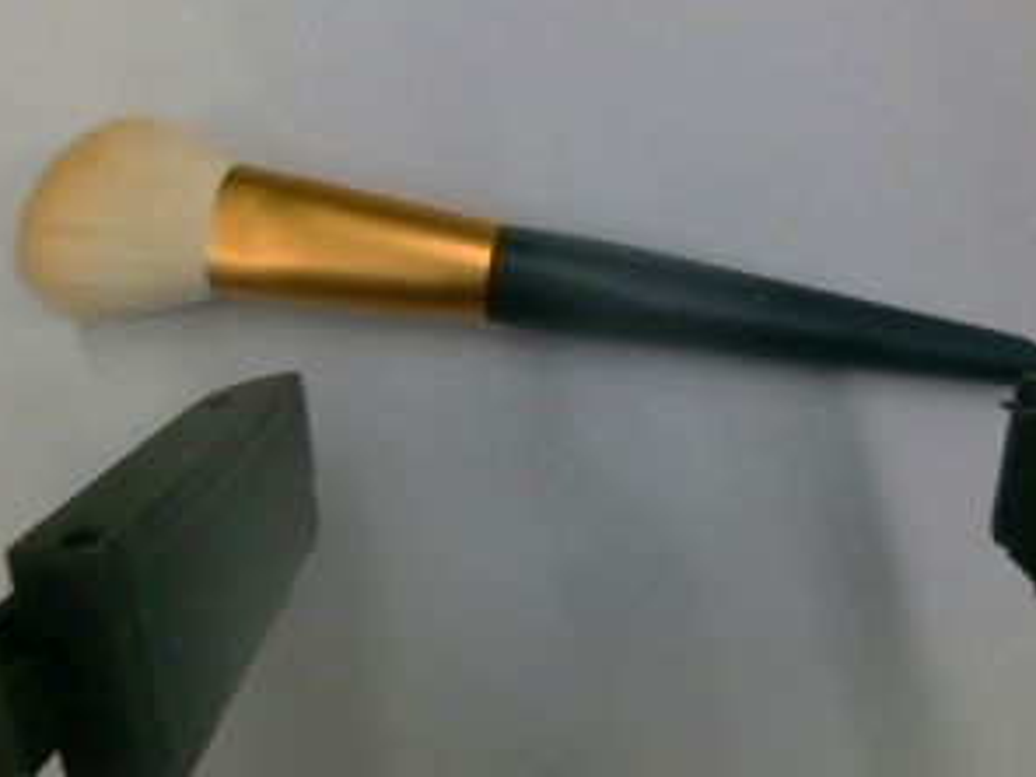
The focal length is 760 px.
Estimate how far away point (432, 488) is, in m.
0.140
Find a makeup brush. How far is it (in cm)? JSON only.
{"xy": [162, 225], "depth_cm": 12.0}
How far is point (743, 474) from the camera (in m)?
0.139
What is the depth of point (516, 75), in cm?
13.9
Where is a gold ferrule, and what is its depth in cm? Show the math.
Pixel: (313, 243)
Edge pixels: (213, 227), (489, 273)
Span in pixels = √((489 - 213)² + (273 - 227)²) = 280 px
Actual span ≈ 4.5 cm
Distance from the camera = focal length × actual span / span in pixels = 760 × 4.5 / 280 = 12.2 cm
